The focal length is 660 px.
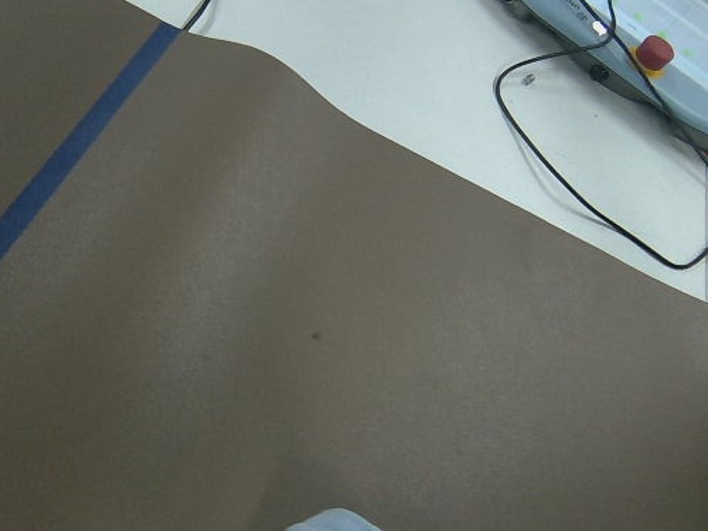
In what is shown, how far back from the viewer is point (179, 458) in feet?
0.712

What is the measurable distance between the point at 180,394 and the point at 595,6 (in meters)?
0.543

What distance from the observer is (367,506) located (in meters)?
0.234

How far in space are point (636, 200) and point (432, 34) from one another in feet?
0.702

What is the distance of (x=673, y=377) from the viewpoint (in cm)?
31.7

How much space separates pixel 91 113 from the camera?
0.268 m

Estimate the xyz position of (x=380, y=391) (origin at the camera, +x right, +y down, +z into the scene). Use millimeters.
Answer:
(10, 49, 257)

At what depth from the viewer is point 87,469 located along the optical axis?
0.673 ft

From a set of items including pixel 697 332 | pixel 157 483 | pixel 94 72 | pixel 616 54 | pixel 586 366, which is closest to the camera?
pixel 157 483

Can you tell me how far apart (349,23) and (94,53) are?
278mm

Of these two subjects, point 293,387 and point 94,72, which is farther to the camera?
point 94,72

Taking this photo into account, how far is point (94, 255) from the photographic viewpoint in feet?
0.786

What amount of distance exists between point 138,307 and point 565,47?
1.656 feet

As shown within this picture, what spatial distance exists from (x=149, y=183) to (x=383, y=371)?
12.1 cm

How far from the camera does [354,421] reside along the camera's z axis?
247 mm

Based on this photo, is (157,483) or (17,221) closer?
(157,483)

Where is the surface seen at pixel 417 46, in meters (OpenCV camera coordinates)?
(0.051, -0.178, 0.537)

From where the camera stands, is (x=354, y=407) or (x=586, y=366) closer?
(x=354, y=407)

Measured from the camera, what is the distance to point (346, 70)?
49.2cm

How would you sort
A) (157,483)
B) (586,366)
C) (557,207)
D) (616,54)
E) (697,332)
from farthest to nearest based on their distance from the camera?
1. (616,54)
2. (557,207)
3. (697,332)
4. (586,366)
5. (157,483)

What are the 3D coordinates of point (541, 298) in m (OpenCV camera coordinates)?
(0.087, 0.015, 0.310)

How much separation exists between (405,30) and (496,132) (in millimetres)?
113

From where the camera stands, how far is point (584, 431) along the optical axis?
0.930ft
